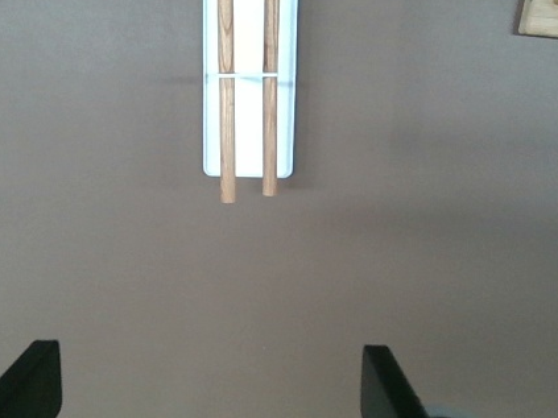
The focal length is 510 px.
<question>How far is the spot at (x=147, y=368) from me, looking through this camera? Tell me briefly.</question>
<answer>68.4 cm from the camera.</answer>
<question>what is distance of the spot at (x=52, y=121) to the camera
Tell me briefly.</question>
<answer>It's 59.7 cm away.</answer>
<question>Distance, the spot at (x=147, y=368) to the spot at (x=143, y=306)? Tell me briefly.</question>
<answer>roughly 9.0 cm</answer>
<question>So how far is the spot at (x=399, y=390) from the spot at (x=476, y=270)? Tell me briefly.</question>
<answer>Close to 56.8 cm.</answer>
